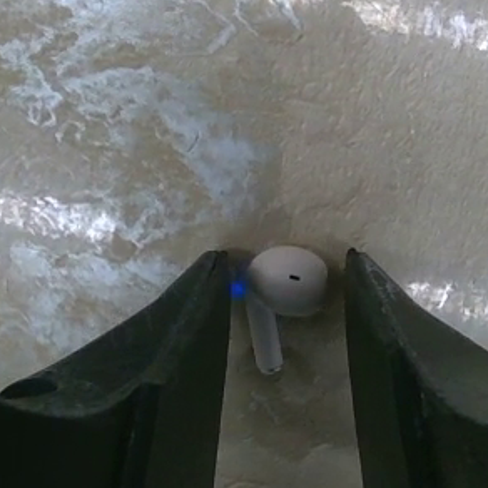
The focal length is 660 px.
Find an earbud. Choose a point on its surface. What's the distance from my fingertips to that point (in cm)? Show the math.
Where the fingertips would meet: pixel (286, 266), depth ≈ 14.9 cm
Earbud: pixel (284, 276), depth ≈ 14.7 cm
Ahead = object depth − fingertip depth = 14.7 − 14.9 = -0.2 cm
Right of the fingertips ≈ 0.0 cm
Down from the fingertips ≈ 0.2 cm
Distance = √(ahead² + right² + down²) = √((-0.2)² + 0.0² + 0.2²) = 0.3 cm
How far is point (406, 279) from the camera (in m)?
0.153
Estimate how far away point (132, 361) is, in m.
0.083
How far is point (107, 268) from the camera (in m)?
0.153
